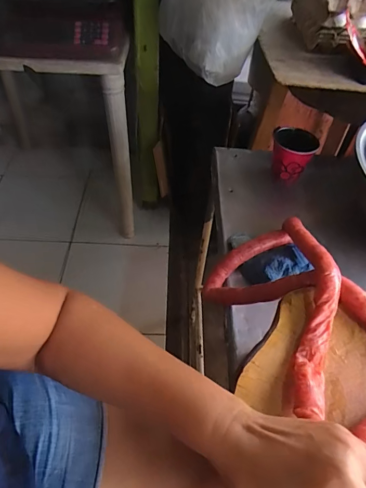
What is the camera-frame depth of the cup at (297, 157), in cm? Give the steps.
Edges: (287, 127), (287, 183)
Real size across the line of sight ≈ 11.0 cm
Size in pixels = 183 - 127 = 56 px
Focal length ≈ 360 px
Distance = focal length × real size / size in pixels = 360 × 11.0 / 56 = 70.7 cm
